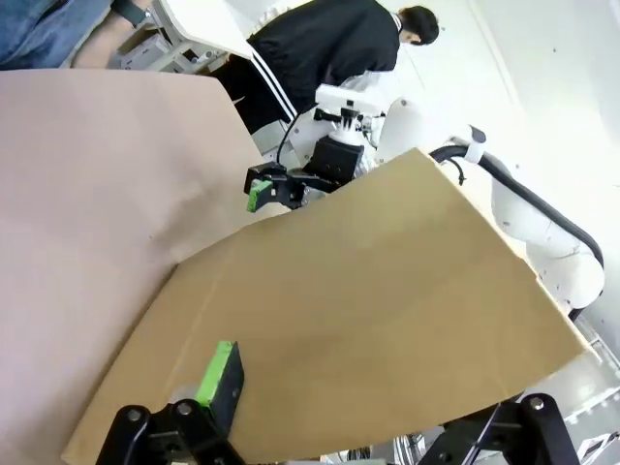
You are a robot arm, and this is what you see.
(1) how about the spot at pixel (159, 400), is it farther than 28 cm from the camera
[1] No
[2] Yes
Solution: [1]
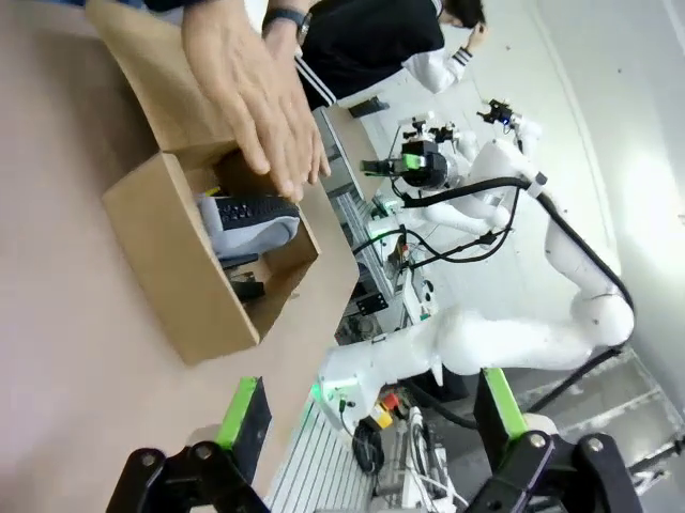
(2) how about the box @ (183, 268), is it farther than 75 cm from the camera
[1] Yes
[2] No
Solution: [2]
